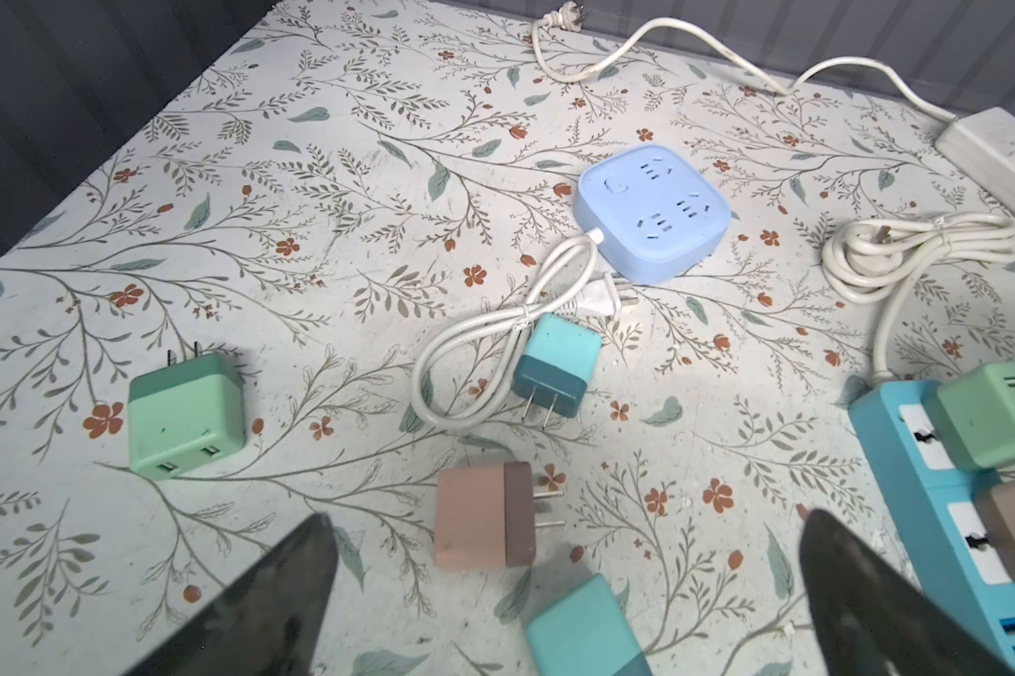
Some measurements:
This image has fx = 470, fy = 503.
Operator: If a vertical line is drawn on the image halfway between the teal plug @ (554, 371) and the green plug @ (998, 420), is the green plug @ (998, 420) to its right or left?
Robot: Right
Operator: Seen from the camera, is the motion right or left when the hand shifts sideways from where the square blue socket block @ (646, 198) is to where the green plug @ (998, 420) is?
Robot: Right
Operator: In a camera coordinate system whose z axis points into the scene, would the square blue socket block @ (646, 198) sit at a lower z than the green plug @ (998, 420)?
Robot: No
